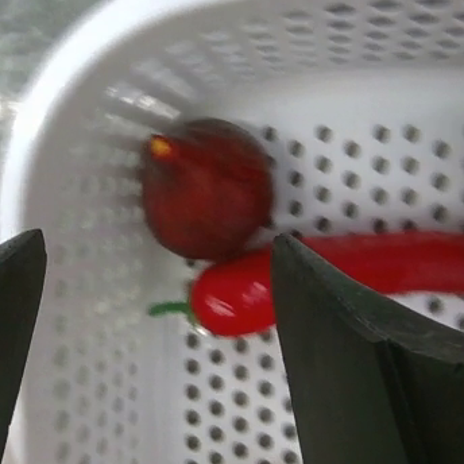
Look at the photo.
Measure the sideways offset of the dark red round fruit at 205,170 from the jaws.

1.6 cm right.

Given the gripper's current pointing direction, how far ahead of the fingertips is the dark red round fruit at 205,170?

3.1 cm forward.

